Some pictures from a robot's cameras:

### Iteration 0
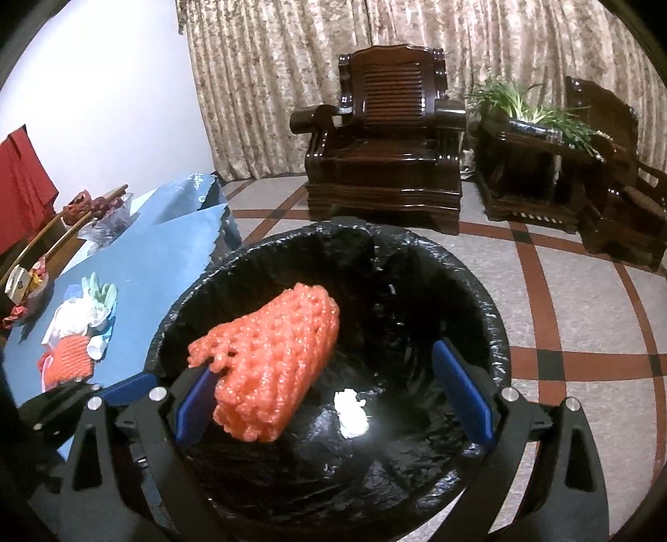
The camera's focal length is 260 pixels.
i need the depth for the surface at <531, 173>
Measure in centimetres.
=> 105.4 centimeters or so.
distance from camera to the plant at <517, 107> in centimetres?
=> Roughly 85.2 centimeters.
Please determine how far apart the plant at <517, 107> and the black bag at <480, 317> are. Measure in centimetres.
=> Roughly 138.7 centimeters in a straight line.
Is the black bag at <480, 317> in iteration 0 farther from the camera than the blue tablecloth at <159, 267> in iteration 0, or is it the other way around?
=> Looks like the blue tablecloth.

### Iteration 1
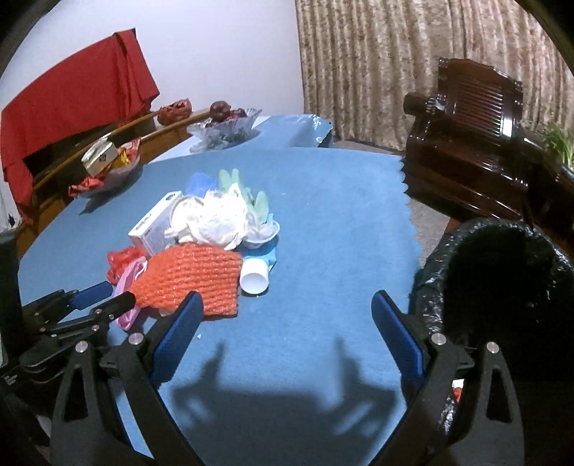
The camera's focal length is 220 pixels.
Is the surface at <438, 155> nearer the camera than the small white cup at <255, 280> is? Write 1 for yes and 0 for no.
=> 0

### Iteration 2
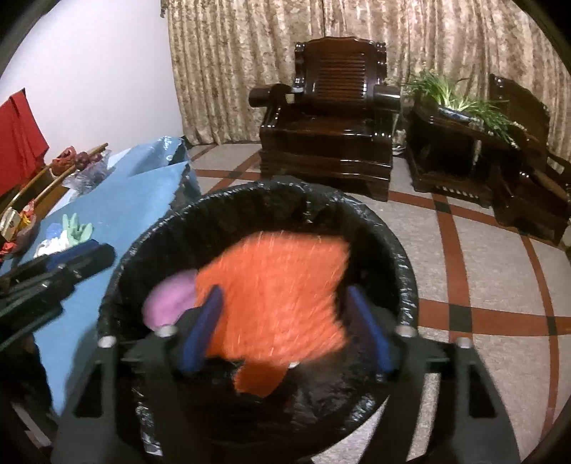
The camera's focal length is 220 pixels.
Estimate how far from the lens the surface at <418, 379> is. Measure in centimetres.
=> Looks like 4.5 centimeters.
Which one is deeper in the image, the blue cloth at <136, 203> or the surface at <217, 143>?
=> That would be the surface at <217, 143>.
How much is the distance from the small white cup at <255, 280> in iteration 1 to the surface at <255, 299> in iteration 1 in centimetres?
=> I'd say 2.3 centimeters.

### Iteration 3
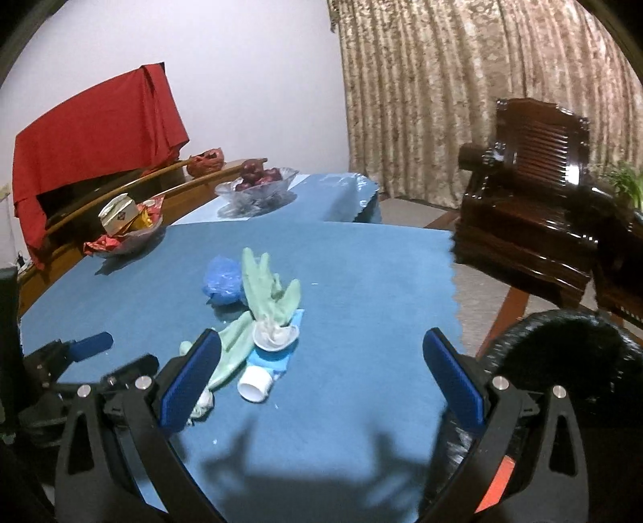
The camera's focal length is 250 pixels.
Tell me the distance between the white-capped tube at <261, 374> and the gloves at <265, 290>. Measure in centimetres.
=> 10.8 centimeters
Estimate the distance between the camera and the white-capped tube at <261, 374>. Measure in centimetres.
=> Its depth is about 21.2 centimeters.

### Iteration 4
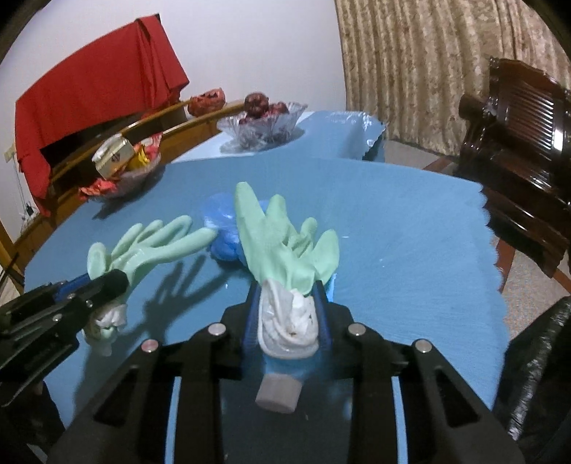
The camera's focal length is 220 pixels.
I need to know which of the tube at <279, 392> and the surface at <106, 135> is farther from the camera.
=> the surface at <106, 135>
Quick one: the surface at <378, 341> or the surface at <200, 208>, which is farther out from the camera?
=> The surface at <200, 208> lies farther out.
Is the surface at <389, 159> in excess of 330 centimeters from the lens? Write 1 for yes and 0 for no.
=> 0

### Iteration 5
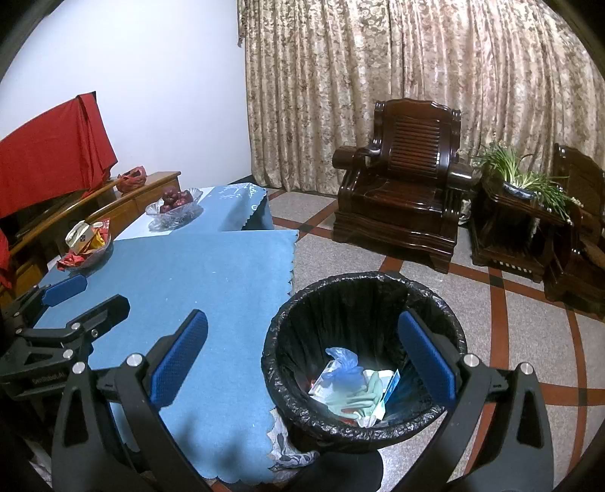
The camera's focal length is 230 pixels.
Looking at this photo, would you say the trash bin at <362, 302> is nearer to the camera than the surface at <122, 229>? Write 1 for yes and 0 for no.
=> 1
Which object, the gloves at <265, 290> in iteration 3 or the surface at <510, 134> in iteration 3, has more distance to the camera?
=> The surface at <510, 134> in iteration 3 lies farther out.
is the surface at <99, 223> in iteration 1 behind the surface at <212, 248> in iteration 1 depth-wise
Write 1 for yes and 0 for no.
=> 1
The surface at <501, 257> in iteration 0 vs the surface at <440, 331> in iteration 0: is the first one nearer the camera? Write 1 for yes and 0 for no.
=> 0
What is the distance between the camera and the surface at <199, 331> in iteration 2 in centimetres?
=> About 7.9 centimeters.
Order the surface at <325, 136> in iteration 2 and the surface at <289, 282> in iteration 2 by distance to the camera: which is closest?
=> Pretty sure it's the surface at <289, 282> in iteration 2.
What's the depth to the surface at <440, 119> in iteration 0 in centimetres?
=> The surface at <440, 119> in iteration 0 sits about 83.2 centimeters away.
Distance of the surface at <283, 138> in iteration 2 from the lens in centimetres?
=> It's 116.5 centimeters away.
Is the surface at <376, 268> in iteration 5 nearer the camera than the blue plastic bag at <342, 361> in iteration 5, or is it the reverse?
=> The blue plastic bag at <342, 361> in iteration 5.
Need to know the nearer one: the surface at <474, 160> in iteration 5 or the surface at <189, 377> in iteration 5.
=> I'd say the surface at <189, 377> in iteration 5.
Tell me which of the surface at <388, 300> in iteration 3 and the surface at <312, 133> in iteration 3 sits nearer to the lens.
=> The surface at <388, 300> in iteration 3 is nearer.
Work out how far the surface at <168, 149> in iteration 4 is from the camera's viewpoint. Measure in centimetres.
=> Depth: 108.1 centimeters.
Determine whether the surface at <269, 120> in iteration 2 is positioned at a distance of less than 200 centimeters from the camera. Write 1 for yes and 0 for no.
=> 1
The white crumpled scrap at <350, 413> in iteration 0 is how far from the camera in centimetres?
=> Depth: 38.5 centimeters.
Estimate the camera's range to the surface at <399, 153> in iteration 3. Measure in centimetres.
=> 204.2 centimeters from the camera.
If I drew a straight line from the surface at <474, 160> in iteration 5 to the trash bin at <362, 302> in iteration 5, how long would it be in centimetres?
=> The distance is about 164.6 centimeters.
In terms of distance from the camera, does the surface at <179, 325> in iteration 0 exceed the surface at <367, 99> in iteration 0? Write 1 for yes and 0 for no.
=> 0
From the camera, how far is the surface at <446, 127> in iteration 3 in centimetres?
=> The depth is 160.3 centimeters.
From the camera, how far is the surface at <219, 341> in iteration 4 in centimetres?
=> 7.2 centimeters.
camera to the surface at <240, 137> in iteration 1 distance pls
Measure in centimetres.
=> It's roughly 66.5 centimeters from the lens.
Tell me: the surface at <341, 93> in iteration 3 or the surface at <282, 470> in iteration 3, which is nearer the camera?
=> The surface at <282, 470> in iteration 3 is nearer.
